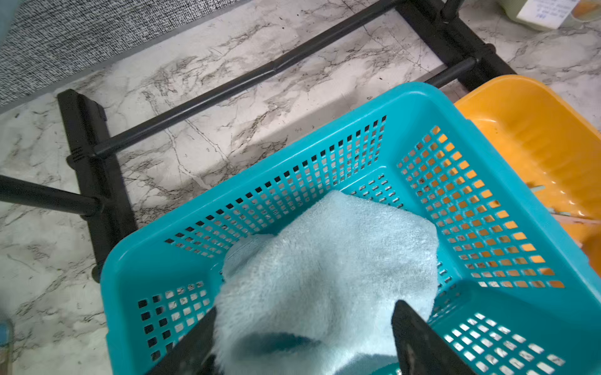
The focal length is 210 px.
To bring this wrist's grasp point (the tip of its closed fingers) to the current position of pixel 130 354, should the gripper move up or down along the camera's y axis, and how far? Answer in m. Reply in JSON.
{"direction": "down", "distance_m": 0.064}

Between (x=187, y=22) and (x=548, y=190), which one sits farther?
(x=187, y=22)

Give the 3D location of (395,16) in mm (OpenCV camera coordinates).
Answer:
(148, -276, 353)

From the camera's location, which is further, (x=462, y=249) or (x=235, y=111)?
(x=235, y=111)

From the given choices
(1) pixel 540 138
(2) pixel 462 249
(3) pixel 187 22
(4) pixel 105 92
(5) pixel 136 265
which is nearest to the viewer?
(5) pixel 136 265

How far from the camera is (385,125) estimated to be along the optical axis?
218 mm

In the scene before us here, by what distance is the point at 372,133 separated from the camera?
21.7 centimetres

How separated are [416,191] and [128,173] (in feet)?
1.283

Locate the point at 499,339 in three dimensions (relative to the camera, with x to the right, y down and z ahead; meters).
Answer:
(0.177, 0.128, 0.192)

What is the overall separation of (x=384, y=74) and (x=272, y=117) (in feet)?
0.603

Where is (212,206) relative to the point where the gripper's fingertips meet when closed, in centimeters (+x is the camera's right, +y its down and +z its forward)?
(-8.4, -3.7, 9.1)

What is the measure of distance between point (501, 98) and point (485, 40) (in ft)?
0.459

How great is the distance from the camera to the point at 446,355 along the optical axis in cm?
6.2

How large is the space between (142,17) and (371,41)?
15.52 inches

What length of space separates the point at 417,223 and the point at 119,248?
27.9cm

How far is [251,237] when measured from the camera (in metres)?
0.250

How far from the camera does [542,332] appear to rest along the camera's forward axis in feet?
0.585

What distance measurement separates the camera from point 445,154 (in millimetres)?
200

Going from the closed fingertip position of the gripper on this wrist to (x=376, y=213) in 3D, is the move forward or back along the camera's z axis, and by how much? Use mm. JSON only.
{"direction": "forward", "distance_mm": 126}

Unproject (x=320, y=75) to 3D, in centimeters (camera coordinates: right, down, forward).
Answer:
(2.0, -17.0, 32.9)

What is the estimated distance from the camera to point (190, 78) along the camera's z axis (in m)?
0.337

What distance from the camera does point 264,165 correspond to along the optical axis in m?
0.186

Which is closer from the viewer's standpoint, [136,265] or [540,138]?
[136,265]

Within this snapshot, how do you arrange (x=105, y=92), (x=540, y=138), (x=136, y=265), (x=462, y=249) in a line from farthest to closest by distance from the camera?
1. (x=105, y=92)
2. (x=540, y=138)
3. (x=462, y=249)
4. (x=136, y=265)

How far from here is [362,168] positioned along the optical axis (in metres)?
0.267

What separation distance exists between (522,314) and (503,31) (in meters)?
0.395

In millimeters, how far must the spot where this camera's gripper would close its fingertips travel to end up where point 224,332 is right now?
35
